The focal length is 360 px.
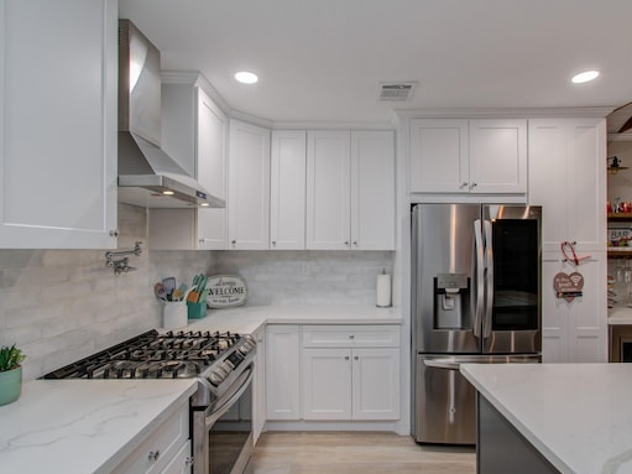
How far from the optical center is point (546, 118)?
107 inches

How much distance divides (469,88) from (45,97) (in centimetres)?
232

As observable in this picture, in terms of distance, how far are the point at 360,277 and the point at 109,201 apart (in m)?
2.34

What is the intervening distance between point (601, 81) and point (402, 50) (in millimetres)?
1387

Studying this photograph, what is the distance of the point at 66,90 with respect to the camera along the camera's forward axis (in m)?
1.25

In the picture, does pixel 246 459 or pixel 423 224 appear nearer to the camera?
pixel 246 459

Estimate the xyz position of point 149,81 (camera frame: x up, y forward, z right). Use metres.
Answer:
(0.77, 1.87, -0.82)

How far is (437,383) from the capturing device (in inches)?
101

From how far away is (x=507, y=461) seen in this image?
121 cm

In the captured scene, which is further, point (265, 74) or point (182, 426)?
point (265, 74)

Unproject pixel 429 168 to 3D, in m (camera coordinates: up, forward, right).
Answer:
(0.52, 2.78, 0.89)

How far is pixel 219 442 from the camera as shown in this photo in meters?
1.64

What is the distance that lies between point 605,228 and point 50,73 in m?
3.42

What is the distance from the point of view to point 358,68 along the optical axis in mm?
2184

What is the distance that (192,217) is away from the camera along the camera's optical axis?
233 centimetres

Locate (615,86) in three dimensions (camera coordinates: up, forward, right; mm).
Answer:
(994, 2306, 1976)

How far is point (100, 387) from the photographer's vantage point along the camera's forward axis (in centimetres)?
138

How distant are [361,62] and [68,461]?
215 cm

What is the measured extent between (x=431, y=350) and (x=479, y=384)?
125cm

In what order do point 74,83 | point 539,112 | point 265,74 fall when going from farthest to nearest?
point 539,112, point 265,74, point 74,83

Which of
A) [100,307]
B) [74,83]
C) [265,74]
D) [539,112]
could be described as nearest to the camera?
[74,83]

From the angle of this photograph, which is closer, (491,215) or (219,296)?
(491,215)

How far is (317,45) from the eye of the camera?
1.94m
